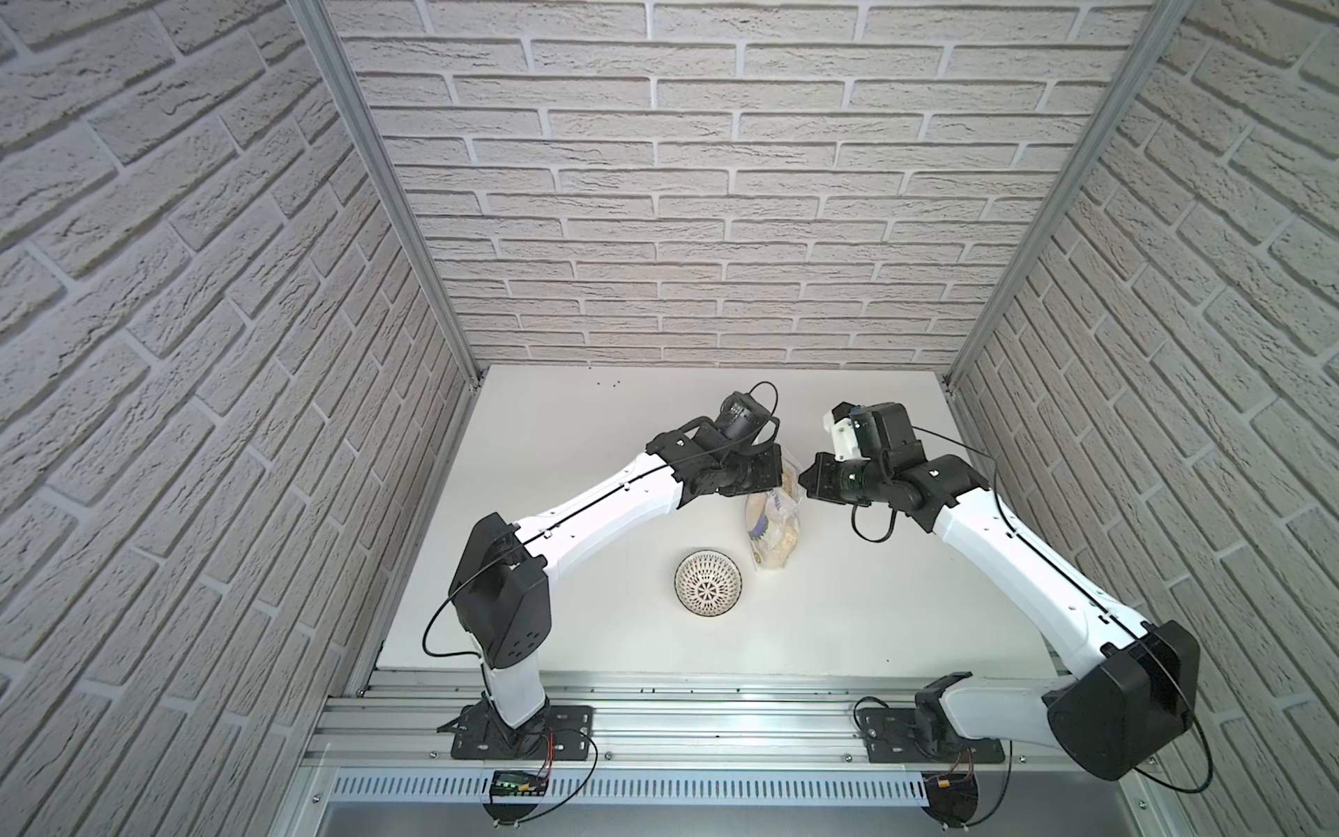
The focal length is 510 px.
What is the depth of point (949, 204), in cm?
93.4
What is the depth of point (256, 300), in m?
0.630
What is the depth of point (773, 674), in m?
0.813
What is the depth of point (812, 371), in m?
1.238
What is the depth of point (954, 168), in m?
0.885
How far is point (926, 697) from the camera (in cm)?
67.3
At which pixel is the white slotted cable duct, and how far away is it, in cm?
(468, 788), 71.0 cm
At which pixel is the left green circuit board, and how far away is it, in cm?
(503, 783), 73.3 cm
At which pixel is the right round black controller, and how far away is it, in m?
(952, 796), 0.702 m
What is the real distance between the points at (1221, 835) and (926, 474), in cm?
63.2
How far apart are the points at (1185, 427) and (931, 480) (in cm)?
42.8
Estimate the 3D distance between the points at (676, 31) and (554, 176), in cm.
30.6
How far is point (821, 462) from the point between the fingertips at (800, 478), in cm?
11.1
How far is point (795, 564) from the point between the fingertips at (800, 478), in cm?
19.8
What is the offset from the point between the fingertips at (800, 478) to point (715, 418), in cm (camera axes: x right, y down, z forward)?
-14.5, -9.5, -15.9
